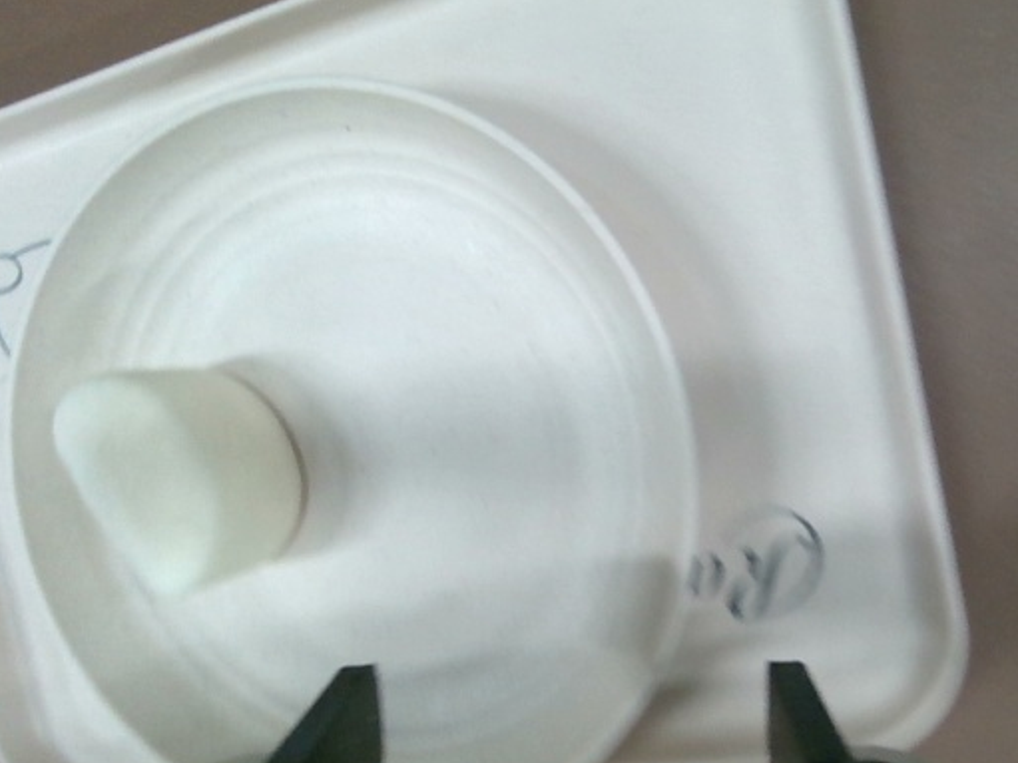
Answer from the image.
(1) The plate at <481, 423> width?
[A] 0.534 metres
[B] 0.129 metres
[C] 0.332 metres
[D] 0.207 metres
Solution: D
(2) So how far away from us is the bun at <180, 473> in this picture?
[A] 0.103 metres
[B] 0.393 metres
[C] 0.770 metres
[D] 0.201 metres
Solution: D
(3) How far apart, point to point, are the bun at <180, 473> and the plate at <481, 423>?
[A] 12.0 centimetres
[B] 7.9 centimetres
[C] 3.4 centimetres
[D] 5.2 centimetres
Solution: B
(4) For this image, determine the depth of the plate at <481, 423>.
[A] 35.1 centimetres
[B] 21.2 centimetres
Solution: B
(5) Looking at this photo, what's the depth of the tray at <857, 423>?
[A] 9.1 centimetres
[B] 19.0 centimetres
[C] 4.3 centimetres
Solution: B
